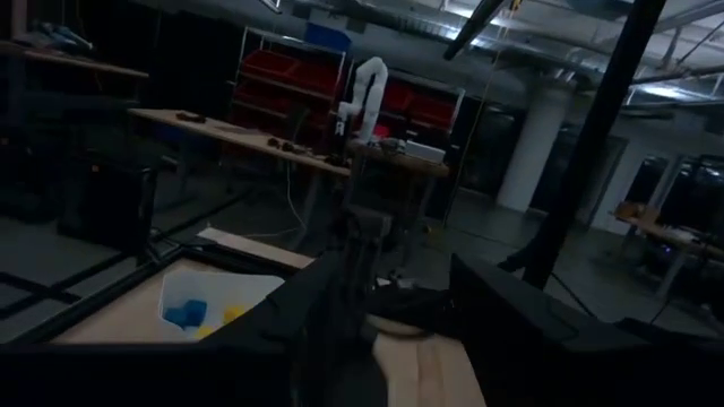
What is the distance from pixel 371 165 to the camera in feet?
9.21

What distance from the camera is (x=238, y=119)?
3.82 meters

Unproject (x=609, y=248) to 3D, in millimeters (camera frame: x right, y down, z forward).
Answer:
(3466, 582, 5145)

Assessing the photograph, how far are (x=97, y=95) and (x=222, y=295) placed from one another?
353.9cm

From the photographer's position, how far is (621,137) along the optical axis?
5.04 m

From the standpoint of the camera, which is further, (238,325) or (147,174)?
(147,174)

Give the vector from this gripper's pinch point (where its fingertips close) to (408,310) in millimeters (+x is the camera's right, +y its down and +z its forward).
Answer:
(85, 201, 672)

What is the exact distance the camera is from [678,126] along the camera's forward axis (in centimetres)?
474.4

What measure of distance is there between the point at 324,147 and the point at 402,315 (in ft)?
8.16

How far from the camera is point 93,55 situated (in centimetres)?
345.4

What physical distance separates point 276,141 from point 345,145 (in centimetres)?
65.2

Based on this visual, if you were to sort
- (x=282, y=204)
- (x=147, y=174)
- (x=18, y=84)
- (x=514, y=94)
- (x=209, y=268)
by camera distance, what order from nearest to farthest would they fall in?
(x=209, y=268), (x=147, y=174), (x=18, y=84), (x=282, y=204), (x=514, y=94)

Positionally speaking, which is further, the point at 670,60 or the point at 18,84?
the point at 670,60

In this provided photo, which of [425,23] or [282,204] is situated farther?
[425,23]

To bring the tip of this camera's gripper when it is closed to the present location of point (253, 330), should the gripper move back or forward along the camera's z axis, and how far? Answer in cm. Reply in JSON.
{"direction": "back", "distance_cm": 4.9}

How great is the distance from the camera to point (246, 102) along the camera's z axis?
12.527ft

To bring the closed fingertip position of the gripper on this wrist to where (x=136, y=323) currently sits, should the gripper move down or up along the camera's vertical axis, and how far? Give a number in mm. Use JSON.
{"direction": "down", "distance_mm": 162}

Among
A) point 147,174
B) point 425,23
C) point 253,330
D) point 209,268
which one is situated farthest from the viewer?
point 425,23

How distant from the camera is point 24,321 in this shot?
157.6 cm

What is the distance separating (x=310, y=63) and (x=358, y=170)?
175.7cm

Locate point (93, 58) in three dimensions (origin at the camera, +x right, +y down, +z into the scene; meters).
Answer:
(-2.545, -1.398, 3.398)

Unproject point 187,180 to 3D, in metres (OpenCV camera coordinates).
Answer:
(-1.793, -0.271, 3.689)

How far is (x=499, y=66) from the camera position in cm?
488.6

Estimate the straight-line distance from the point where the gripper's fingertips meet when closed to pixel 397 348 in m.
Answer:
0.63

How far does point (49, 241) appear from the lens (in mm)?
2163

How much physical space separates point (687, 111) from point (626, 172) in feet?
3.24

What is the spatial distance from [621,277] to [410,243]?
314.8 centimetres
